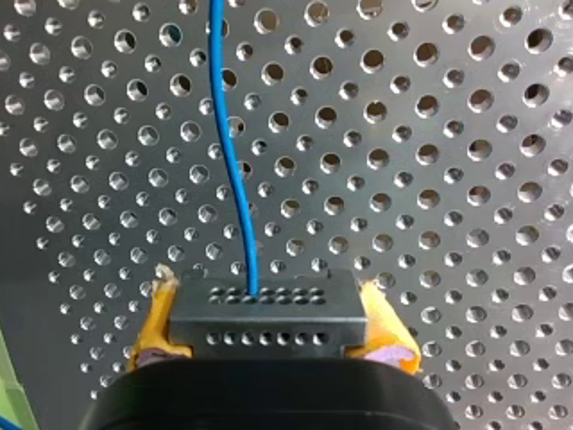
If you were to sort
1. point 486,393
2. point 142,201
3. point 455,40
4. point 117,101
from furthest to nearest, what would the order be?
point 486,393, point 142,201, point 117,101, point 455,40

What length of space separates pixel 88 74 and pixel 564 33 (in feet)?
0.623

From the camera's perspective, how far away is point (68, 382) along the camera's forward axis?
31.1 centimetres

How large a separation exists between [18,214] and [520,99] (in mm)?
235

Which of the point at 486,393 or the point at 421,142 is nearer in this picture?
the point at 421,142

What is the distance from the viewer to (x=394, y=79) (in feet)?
0.728

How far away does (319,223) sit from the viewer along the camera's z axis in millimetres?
252

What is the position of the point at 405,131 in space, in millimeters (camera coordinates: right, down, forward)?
(50, -35, 230)

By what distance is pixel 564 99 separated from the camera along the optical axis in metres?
0.216

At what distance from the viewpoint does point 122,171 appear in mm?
250

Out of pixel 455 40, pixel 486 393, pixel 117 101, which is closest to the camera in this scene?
pixel 455 40

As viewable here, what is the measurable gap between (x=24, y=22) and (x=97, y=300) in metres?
0.139

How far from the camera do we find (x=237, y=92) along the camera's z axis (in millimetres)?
228

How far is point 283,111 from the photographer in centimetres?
23.0

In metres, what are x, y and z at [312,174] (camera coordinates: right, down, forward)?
(0.011, -0.018, 0.240)

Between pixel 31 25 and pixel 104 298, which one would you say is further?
pixel 104 298

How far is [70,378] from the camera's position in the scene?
1.015 ft

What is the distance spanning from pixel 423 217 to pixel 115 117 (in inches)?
5.68

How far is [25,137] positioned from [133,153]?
0.171 ft

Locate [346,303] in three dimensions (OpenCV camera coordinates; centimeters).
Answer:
(1.2, 1.8, 11.2)

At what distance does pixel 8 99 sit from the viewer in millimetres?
242

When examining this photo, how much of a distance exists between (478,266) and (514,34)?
3.89 inches

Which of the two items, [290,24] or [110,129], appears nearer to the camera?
[290,24]
